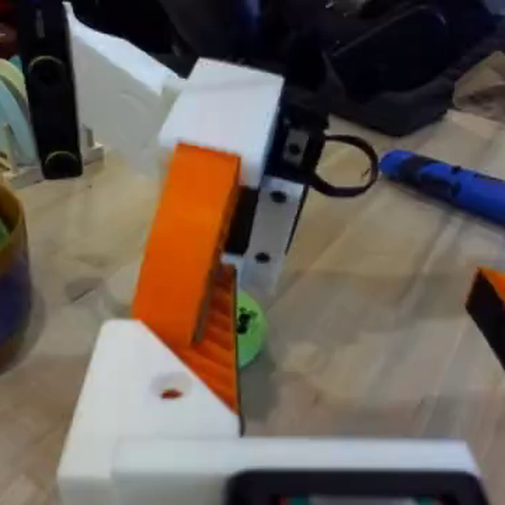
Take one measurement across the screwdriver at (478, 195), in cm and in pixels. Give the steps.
Actual size ≈ 4.3 cm
Endpoints: (472, 212), (487, 175)
Size in the image = √((487 - 472)² + (212 - 175)²) = 40 px
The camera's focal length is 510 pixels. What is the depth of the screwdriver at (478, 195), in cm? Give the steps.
Distance from the camera = focal length · actual size / size in the image = 510 · 4.3 / 40 = 54.8 cm
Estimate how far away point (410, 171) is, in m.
0.621
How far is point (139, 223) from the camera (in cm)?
52.8
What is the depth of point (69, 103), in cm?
28.5
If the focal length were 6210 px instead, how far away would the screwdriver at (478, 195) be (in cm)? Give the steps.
Distance from the camera = focal length · actual size / size in the image = 6210 · 4.3 / 40 = 667.6 cm
